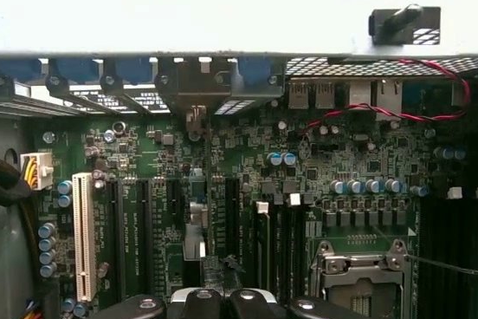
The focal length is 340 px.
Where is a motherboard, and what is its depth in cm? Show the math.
Pixel: (306, 207)
Opposite edges: (38, 198), (418, 208)
Size in the image = √((418 - 38)² + (208 - 198)²) = 380 px
Real size ≈ 27.3 cm
Depth = focal length × real size / size in the image = 340 × 27.3 / 380 = 24.4 cm
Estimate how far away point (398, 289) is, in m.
0.250
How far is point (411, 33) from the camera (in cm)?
9.0
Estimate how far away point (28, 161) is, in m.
0.211
